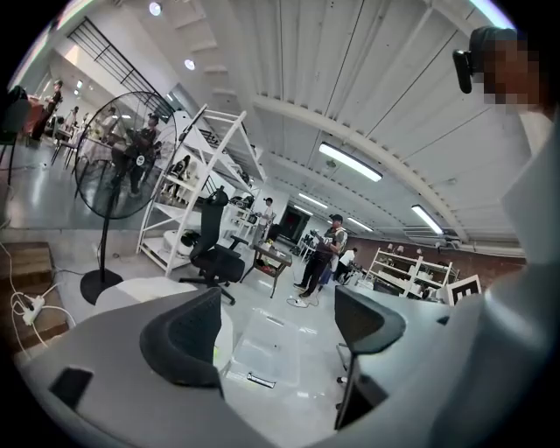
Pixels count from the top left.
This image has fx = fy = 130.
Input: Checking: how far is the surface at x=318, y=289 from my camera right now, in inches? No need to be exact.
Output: 128 inches.
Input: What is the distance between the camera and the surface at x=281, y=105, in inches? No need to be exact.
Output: 67 inches.
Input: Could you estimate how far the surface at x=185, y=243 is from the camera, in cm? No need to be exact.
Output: 136 centimeters.
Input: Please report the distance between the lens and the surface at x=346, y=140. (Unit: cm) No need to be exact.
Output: 174 centimeters.
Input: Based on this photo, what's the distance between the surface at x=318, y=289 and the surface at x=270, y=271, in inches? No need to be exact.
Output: 79 inches.
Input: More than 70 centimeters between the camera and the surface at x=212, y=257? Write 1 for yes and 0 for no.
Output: 1
